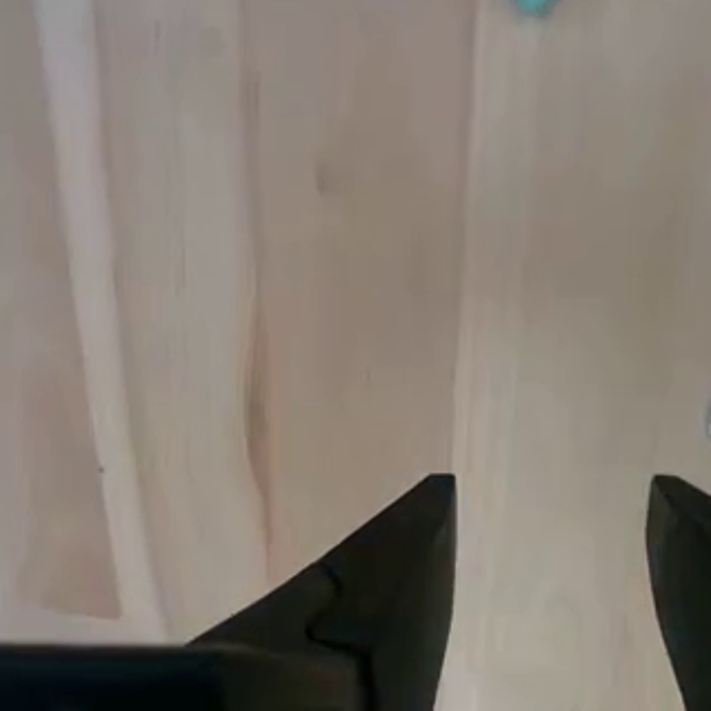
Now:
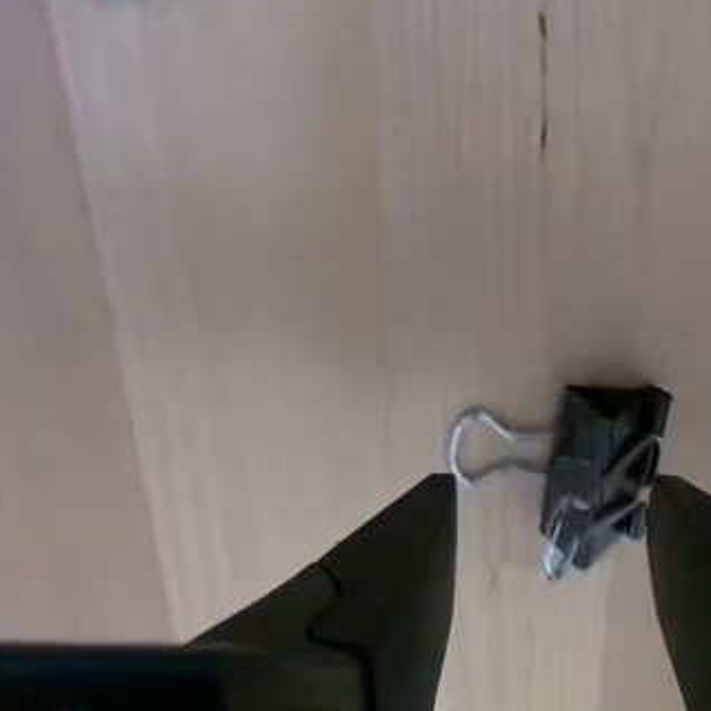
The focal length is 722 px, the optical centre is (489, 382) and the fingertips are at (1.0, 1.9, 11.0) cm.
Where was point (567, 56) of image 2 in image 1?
out of view
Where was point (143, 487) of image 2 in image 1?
[453, 408]
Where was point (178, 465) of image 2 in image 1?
[484, 398]
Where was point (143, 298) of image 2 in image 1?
[488, 261]
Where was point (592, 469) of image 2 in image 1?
out of view
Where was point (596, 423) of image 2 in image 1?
out of view
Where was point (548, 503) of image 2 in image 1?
out of view
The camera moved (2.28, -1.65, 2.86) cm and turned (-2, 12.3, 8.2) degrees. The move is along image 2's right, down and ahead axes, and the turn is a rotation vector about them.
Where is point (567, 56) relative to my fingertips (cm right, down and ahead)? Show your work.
Match in image 1: out of view, so can't triangulate
Depth ≈ 11.7 cm
Right of the camera = (x - centre x) · depth / focal length = (567 - 489) · 11.7 / 722 = 1.3 cm
Down from the camera = (y - centre y) · depth / focal length = (56 - 382) · 11.7 / 722 = -5.3 cm
Offset = (right, down, depth) - fingertips = (1.3, -5.3, 11.7) - (1.0, 1.9, 11.0) = (0.3, -7.2, 0.7) cm
Between the fingers? no
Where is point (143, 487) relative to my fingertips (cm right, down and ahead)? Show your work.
Match in image 1: (453, 408)
Lens distortion: small
Without the rotation = (453, 408) rotated by (2, -12.3, -8.2) degrees = (297, 400)
Parallax in x = 297 - 143 = 154 px
Pixels from centre = 297 - 489 = -192 px
Depth = (focal length · move right - pixels from centre · move ahead) / parallax = (722 · 2.28 - (-192) · 2.86) / 154 = (1646.16 - (-549.12)) / 154 = 2195.28 / 154 = 14.3 cm
Right of the camera = (x - centre x) · depth / focal length = (143 - 489) · 14.3 / 722 = -6.9 cm
Down from the camera = (y - centre y) · depth / focal length = (487 - 382) · 14.3 / 722 = 2.1 cm
Offset = (right, down, depth) - fingertips = (-6.9, 2.1, 14.3) - (1.0, 1.9, 11.0) = (-7.9, 0.2, 3.3) cm
Between the fingers? no
